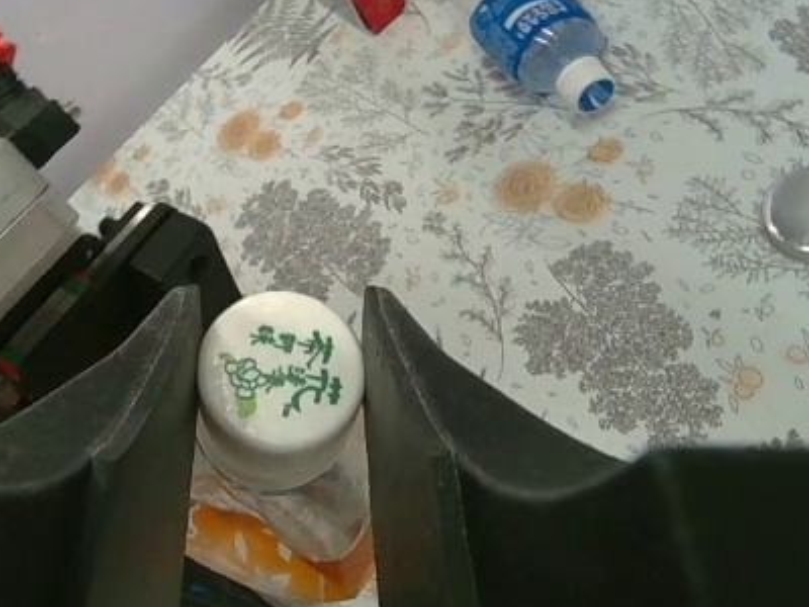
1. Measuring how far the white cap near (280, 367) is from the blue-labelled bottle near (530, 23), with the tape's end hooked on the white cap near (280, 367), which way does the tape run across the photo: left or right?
right
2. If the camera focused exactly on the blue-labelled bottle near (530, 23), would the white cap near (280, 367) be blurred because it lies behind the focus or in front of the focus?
in front of the focus
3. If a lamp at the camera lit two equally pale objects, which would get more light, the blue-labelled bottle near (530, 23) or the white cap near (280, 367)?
the white cap
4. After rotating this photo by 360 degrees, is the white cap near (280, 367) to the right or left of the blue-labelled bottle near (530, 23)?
left
